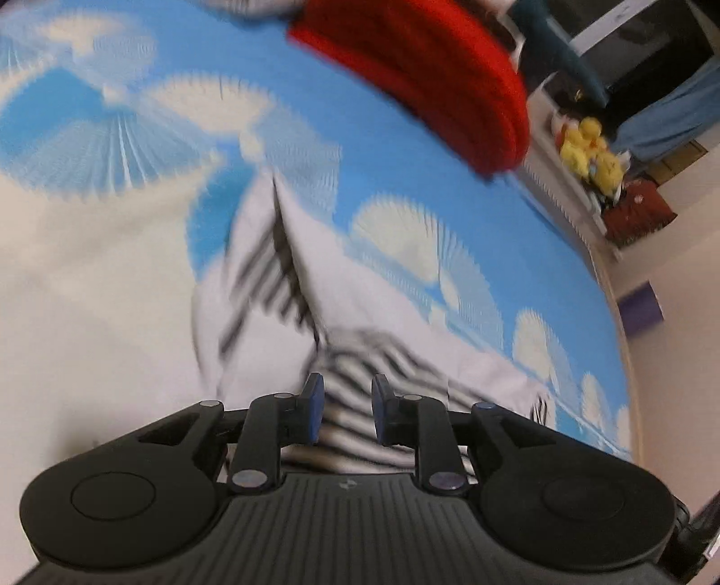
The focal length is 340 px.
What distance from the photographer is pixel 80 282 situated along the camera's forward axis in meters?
0.169

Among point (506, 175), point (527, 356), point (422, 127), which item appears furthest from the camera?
point (506, 175)

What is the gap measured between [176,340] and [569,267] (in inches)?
36.55

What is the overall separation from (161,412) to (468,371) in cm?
29.9

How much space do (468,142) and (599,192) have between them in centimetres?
97.4

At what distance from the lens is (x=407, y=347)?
0.305 meters

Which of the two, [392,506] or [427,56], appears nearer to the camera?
[392,506]

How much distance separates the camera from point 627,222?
1119 mm

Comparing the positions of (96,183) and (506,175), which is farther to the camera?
(506,175)

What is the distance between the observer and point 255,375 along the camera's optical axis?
222 mm

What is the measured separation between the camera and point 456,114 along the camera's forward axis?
59.9cm

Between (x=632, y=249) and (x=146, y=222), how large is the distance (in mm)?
1758

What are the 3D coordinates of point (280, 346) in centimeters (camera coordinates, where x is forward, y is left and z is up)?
(24.1, 5.2, -3.5)

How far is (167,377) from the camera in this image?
0.185 m

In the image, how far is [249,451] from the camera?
0.069 metres

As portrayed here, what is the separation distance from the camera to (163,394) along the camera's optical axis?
0.180 meters

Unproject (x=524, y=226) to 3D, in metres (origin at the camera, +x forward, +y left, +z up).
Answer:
(0.663, -0.389, 0.161)

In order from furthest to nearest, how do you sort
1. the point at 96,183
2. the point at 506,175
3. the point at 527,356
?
the point at 506,175, the point at 527,356, the point at 96,183

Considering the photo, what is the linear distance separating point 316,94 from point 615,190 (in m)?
1.430

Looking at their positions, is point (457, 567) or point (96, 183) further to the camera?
point (96, 183)

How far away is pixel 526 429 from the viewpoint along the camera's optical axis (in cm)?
7.6

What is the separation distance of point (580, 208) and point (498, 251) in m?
1.018

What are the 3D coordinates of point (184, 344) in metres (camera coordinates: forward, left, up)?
(0.201, 0.110, -0.031)
